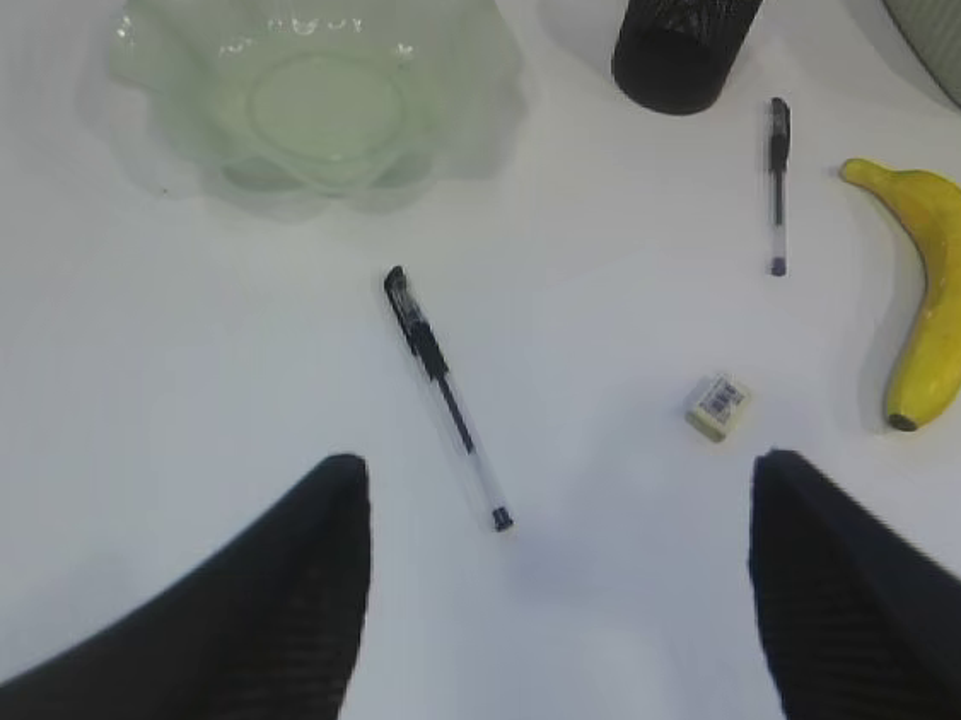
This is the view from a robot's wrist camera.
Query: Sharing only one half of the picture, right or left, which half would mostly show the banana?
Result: Right.
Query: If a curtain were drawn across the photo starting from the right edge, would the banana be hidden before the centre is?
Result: Yes.
